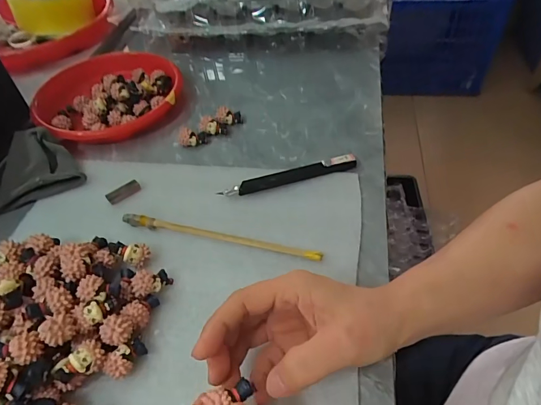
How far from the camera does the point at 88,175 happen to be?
0.419 metres

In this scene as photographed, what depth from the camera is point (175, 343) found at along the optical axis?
290mm

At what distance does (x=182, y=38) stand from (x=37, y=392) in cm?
50.5

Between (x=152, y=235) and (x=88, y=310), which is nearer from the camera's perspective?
(x=88, y=310)

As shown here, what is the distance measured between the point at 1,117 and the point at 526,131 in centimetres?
197.1

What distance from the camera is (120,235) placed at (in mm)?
360

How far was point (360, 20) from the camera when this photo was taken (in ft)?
1.764

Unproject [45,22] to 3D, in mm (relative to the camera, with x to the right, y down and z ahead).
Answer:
(-385, -307, 678)

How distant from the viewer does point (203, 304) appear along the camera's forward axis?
0.312 meters

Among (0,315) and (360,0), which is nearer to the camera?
(0,315)

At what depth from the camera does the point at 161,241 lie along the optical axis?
35.2 cm

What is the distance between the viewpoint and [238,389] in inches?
8.60

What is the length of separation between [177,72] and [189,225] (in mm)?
249

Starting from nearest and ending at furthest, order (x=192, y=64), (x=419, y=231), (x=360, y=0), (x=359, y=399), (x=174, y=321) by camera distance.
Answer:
1. (x=359, y=399)
2. (x=174, y=321)
3. (x=360, y=0)
4. (x=192, y=64)
5. (x=419, y=231)

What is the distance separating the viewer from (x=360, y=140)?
0.442 meters

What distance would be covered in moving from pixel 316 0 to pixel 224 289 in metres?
0.403

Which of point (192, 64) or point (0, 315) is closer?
point (0, 315)

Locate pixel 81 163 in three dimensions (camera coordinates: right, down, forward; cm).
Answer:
(-20.7, -4.3, 43.5)

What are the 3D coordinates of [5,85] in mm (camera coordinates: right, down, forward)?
(-309, -136, 463)

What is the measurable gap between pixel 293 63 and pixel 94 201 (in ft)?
1.139

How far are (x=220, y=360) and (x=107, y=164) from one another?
27.7 cm

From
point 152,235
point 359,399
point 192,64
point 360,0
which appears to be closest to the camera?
point 359,399

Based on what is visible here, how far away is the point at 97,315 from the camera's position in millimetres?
277
